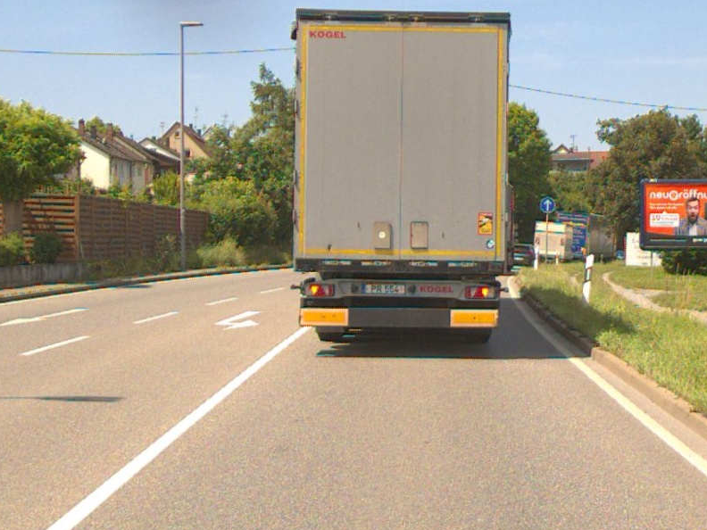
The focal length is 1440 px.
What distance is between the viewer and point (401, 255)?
16.9m

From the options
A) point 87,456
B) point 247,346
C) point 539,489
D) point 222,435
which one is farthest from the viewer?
point 247,346

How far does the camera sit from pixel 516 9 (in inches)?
659

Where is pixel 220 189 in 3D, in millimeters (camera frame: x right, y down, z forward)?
(-5307, -2896, 58446)

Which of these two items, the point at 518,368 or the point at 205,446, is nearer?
the point at 205,446

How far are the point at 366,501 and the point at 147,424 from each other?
11.9 feet

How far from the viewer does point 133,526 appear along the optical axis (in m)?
7.53

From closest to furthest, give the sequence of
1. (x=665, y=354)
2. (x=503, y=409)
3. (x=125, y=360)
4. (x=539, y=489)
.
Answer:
(x=539, y=489) < (x=503, y=409) < (x=665, y=354) < (x=125, y=360)

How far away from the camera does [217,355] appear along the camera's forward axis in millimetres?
17471

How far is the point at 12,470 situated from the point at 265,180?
56.8 m

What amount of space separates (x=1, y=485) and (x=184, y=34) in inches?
1657

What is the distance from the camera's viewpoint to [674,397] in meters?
12.3

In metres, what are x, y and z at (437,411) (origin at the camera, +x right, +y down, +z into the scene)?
(0.71, 1.18, 12.17)

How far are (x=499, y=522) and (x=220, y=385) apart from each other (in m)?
7.09

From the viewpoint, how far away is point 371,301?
18.0 meters

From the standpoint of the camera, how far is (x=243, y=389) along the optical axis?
1390cm

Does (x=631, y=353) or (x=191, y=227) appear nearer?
(x=631, y=353)

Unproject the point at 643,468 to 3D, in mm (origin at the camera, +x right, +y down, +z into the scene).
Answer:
(1863, 1251, 9196)

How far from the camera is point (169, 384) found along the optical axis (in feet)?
47.6

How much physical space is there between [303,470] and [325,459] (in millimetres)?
434

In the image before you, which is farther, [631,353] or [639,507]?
[631,353]

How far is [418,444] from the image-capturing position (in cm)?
1030

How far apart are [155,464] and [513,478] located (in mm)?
2359
